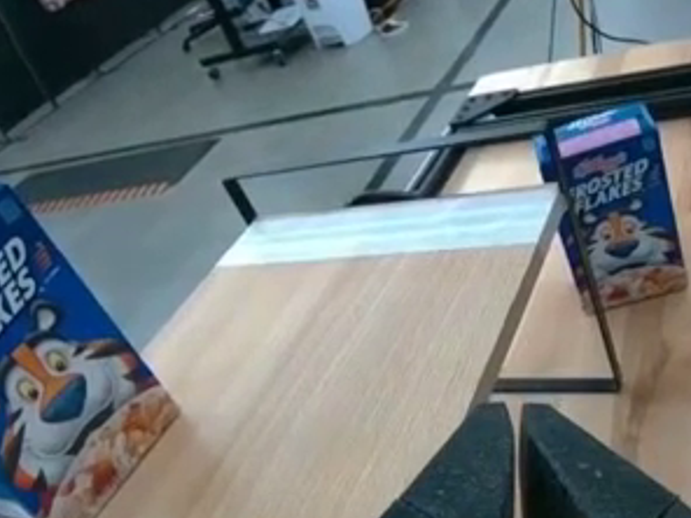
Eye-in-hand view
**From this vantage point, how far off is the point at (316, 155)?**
3.14 m

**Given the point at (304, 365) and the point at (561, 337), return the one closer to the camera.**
the point at (304, 365)

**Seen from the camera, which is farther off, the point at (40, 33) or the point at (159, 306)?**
the point at (40, 33)

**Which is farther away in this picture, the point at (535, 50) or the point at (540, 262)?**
the point at (535, 50)

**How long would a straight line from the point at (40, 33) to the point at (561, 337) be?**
5.27 m

